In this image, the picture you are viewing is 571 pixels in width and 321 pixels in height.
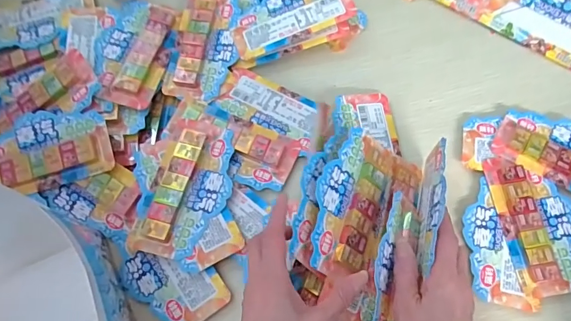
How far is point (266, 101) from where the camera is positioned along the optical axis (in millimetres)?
470

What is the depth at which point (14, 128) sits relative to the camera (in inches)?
17.55

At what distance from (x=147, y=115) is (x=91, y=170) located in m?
0.082

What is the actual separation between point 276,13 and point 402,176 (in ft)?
0.812

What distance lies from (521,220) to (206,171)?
32.3 cm

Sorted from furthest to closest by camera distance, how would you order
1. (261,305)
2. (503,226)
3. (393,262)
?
(503,226)
(393,262)
(261,305)

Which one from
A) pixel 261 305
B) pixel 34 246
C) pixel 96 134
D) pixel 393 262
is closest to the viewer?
pixel 261 305

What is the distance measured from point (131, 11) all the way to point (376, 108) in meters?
0.313

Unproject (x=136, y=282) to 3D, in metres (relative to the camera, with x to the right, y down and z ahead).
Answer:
(-0.144, 0.120, 0.401)

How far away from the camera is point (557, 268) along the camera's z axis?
359 mm

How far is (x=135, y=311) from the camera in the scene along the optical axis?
1.290 feet

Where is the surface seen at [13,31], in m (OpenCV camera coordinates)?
(-0.322, -0.151, 0.530)

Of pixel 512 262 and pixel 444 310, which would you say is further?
pixel 512 262

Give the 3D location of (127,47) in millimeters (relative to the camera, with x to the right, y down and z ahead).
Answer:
(-177, -126, 488)

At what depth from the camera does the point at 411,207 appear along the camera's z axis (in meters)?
0.383

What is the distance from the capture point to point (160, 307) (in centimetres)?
39.0

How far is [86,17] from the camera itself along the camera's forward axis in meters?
0.503

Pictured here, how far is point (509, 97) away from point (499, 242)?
0.585 ft

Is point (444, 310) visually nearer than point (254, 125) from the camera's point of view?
Yes

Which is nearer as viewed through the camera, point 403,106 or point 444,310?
point 444,310

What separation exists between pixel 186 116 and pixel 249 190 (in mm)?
108

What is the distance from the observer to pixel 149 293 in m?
0.396

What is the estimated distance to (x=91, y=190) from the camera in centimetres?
42.5
